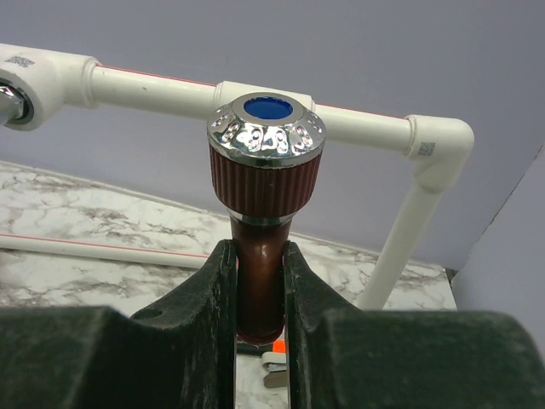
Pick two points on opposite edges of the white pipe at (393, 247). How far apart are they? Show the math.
True size ≈ 2.4 cm
Edges: (385, 243), (409, 255)
Apparent size = sqrt((409 - 385)^2 + (255 - 243)^2) = 27 px
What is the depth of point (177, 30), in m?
0.539
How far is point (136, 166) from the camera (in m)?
0.717
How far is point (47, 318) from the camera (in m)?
0.034
